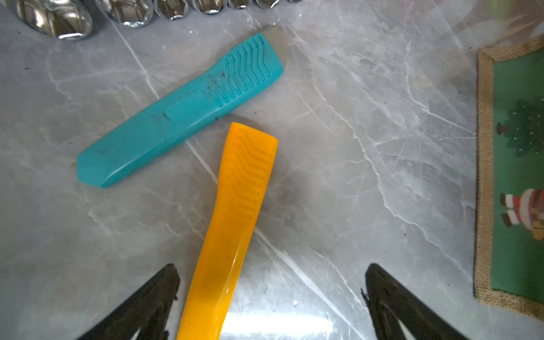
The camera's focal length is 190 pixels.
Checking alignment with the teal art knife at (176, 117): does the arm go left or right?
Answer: Left
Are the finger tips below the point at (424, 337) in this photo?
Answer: No
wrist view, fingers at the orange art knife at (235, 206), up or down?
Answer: Up
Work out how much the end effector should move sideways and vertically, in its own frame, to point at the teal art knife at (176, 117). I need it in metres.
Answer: Left 0.058 meters / up 0.061 meters
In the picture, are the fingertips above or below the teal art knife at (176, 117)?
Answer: Below
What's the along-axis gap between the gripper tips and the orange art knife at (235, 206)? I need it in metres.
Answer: 0.033 meters
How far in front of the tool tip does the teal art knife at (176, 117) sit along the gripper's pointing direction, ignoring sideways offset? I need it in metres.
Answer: 0.055 meters
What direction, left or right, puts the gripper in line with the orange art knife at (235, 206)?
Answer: Left
